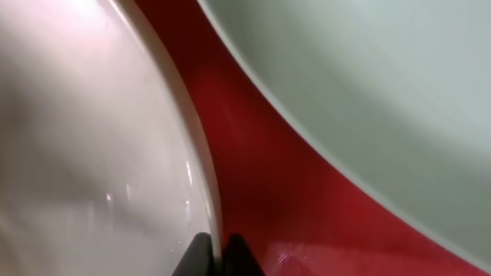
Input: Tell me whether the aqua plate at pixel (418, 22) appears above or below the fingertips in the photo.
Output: Above.
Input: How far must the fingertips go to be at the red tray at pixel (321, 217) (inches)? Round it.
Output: 1 in.
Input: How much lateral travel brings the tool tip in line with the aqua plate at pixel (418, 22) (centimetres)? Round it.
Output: 4 cm to the right.
